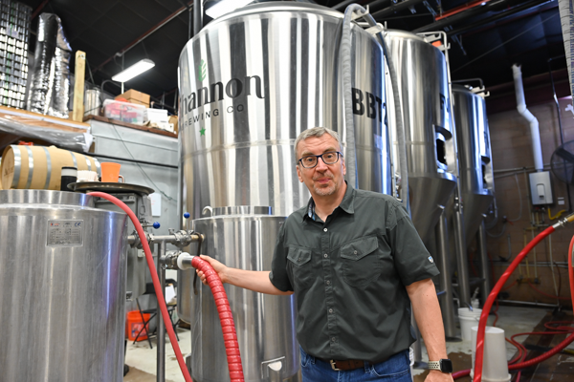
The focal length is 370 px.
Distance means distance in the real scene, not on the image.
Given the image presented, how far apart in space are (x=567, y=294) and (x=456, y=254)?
10.2 ft

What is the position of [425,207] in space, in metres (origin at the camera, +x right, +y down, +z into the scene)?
(1.58, 0.19, 4.25)

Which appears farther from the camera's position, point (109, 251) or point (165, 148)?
point (165, 148)

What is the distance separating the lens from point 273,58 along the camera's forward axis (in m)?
2.69

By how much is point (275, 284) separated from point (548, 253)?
23.1 feet

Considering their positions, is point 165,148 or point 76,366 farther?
point 165,148

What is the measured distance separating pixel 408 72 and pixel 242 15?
2.32 metres

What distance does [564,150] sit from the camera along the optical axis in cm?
552

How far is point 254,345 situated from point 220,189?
4.02 feet

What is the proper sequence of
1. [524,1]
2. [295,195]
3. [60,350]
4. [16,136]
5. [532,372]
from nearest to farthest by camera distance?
[60,350], [295,195], [532,372], [16,136], [524,1]

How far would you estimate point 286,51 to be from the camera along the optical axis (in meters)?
2.69

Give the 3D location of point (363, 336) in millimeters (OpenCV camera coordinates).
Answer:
(267, 512, 1303)

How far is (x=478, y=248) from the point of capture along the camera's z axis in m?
6.28

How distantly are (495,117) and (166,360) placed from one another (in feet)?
24.2

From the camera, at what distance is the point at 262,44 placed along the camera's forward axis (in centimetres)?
270

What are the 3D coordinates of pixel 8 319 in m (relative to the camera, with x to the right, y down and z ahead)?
(-0.84, 0.39, 1.12)

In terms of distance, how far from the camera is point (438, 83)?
4484 millimetres

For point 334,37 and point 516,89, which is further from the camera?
point 516,89

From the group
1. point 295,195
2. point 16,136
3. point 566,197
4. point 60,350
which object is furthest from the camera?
point 566,197

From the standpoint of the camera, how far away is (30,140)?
15.5 feet

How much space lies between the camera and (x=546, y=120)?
6.90m

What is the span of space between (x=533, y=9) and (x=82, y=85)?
259 inches

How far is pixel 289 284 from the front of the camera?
166 cm
